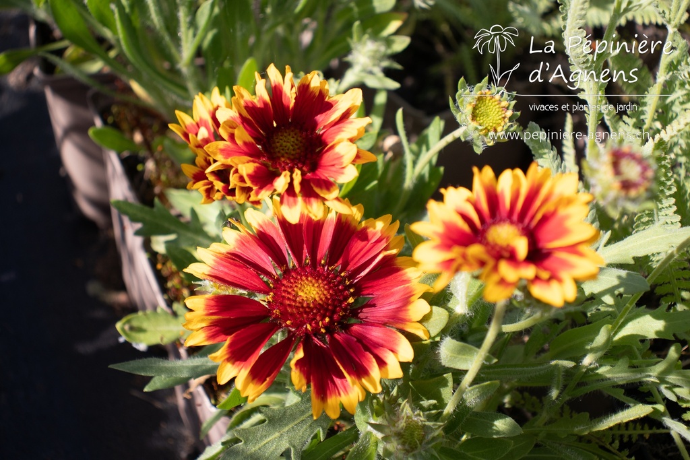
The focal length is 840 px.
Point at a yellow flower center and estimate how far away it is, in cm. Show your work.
Location: (310, 300)
Opposite edges: (266, 303), (354, 298)
Apparent size = √((354 - 266)² + (303 - 298)²) = 88 px
True size ≈ 2.7 cm
Distance = focal length × true size / apparent size = 840 × 2.7 / 88 = 25.8 cm
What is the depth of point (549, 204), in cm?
20.5
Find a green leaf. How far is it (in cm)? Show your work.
Location: (169, 368)
Opposite edges: (108, 366), (217, 368)
Apparent size = √((217 - 108)² + (368 - 366)²) = 109 px
True size ≈ 3.6 cm
Distance = focal length × true size / apparent size = 840 × 3.6 / 109 = 27.7 cm
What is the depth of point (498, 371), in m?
0.265
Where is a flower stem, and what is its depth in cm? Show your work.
Location: (477, 359)
Opposite edges: (443, 421), (507, 301)
Apparent size = √((507 - 443)² + (421 - 301)²) = 136 px
True size ≈ 3.6 cm
Distance = focal length × true size / apparent size = 840 × 3.6 / 136 = 22.2 cm
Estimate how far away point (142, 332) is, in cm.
32.5
